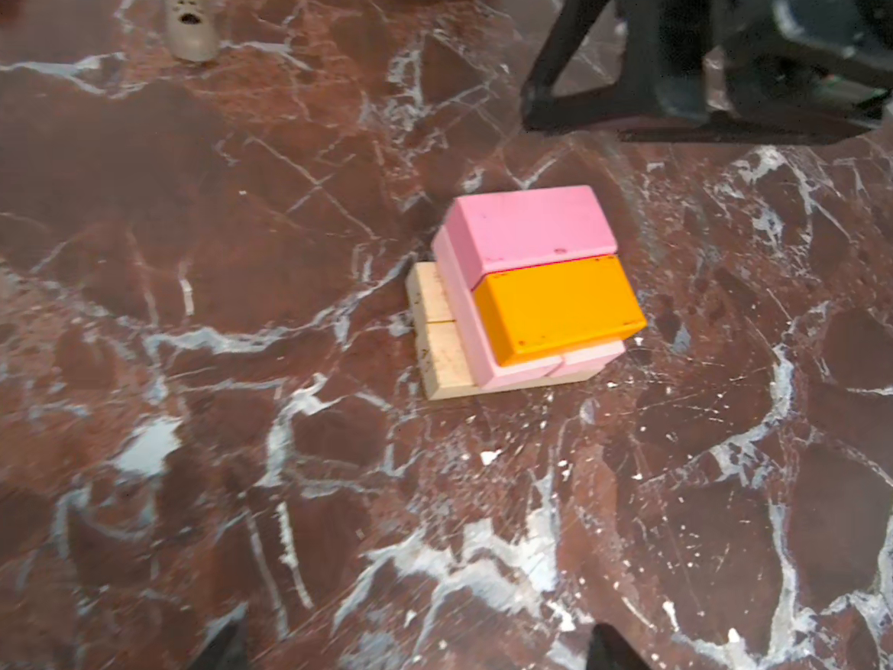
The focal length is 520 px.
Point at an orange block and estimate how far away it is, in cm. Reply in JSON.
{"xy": [553, 309], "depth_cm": 17.7}
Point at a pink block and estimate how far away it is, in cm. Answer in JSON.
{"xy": [522, 229], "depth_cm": 18.4}
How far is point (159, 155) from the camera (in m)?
0.203
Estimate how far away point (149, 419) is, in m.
0.168
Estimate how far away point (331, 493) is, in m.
0.177
